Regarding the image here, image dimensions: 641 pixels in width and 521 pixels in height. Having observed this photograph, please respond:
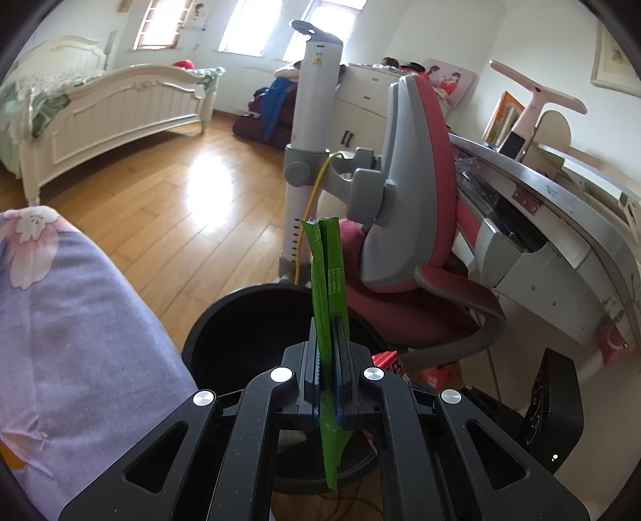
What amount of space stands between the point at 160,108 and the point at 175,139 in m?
0.437

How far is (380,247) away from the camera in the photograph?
1.382 feet

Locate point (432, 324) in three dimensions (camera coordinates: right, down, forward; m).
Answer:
(0.206, 0.105, 0.421)

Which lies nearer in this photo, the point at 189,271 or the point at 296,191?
the point at 296,191

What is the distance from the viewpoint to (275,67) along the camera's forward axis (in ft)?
7.364

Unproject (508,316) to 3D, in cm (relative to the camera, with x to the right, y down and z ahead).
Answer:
(56.1, 14.7, 57.7)

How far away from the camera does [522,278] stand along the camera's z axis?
198 millimetres

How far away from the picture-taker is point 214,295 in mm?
786

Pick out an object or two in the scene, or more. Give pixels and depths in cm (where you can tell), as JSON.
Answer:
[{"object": "bed", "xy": [100, 104]}, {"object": "flat green wrapper", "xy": [327, 280]}, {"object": "desk", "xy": [561, 209]}, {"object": "round black bin", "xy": [240, 320], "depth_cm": 31.4}, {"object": "white pole", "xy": [308, 132], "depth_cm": 42.5}, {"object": "purple floral cloth", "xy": [72, 320]}]

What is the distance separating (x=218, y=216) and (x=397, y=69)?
1.725 meters

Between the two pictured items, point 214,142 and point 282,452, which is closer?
point 282,452

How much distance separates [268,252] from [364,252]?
0.649m

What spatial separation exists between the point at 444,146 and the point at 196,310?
77.9 cm

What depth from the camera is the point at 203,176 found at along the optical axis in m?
1.358

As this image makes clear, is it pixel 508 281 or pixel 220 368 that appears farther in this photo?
pixel 220 368

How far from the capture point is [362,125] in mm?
1787

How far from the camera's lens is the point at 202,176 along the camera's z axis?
4.431ft

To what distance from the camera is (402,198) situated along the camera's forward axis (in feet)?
1.125
